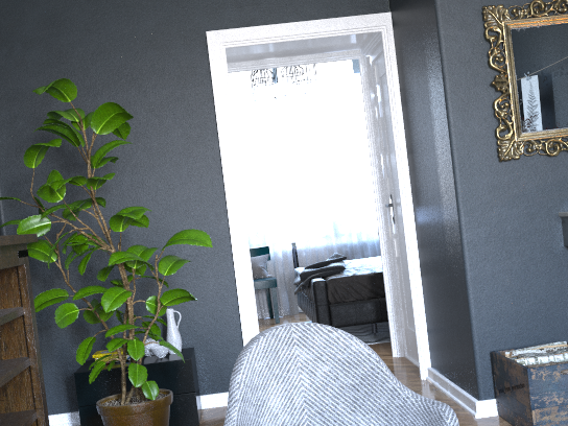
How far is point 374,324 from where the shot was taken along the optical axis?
25.7 ft

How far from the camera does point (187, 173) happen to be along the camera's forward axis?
566 centimetres

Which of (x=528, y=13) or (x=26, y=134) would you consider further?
(x=26, y=134)

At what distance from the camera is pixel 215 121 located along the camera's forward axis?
5681 mm

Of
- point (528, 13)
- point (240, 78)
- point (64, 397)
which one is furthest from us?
point (240, 78)

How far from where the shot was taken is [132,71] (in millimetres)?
5651

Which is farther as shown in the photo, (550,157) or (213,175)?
(213,175)

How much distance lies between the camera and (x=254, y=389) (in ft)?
8.16

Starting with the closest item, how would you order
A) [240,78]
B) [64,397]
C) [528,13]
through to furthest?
1. [528,13]
2. [64,397]
3. [240,78]

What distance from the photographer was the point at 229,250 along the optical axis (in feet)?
18.6

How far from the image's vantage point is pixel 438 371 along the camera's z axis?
18.1 feet

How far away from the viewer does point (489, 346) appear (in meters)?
4.62

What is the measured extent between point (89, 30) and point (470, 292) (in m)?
2.78

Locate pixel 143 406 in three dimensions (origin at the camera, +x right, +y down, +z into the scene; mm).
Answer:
(-673, 928, 4408)

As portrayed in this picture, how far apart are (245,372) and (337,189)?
25.9 feet

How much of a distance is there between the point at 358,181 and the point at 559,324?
571 cm

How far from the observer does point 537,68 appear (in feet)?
15.2

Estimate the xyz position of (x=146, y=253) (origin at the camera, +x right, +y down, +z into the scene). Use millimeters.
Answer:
(-682, 200, 4597)

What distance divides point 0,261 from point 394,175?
3.29 m

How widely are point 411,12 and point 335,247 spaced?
17.6ft

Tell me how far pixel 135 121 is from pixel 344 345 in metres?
3.36

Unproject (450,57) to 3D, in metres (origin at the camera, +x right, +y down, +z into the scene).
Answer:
(0.83, -0.77, 4.62)

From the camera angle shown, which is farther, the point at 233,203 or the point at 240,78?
the point at 240,78
